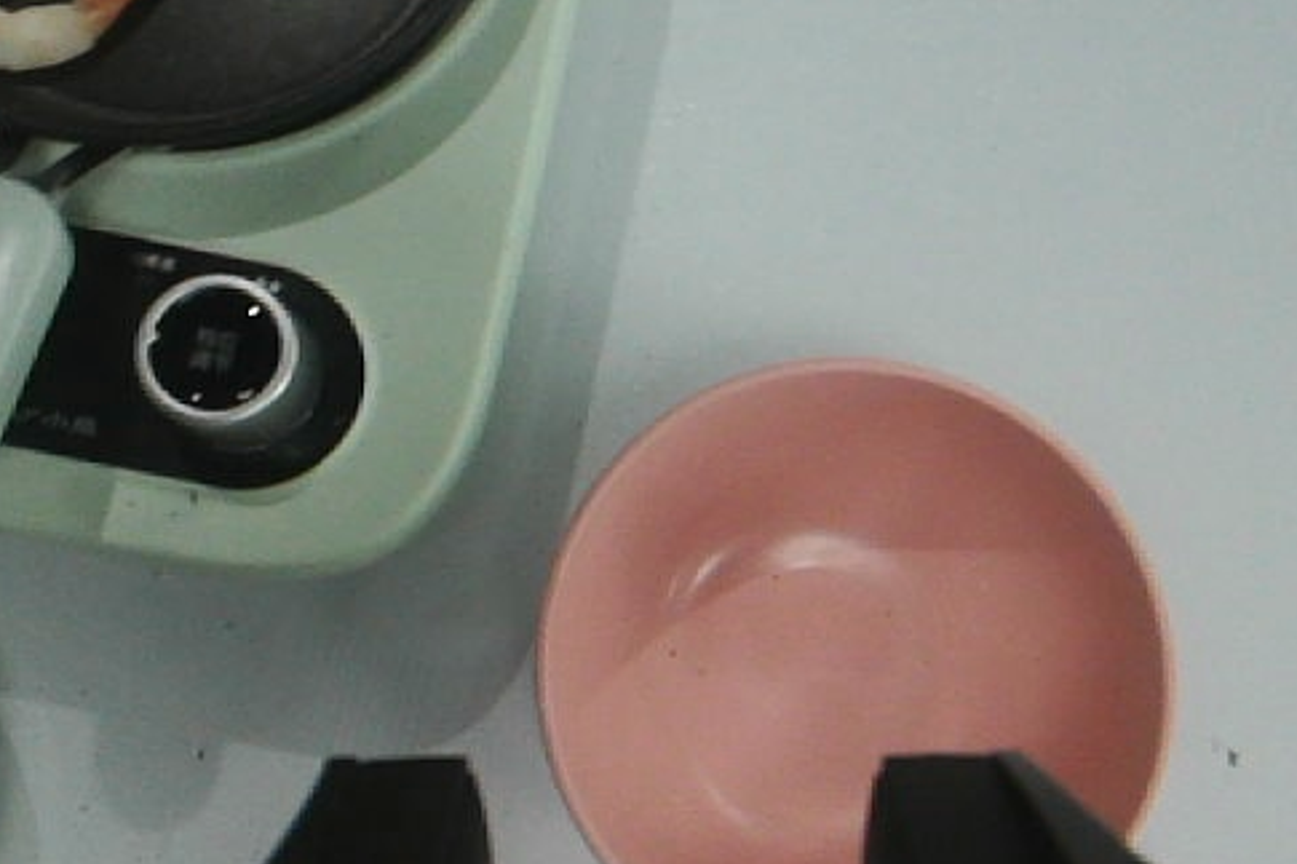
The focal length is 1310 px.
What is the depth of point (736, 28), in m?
0.377
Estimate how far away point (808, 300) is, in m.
0.361
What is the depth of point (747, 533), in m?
0.327
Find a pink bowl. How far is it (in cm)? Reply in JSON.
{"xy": [843, 565], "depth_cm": 32.5}
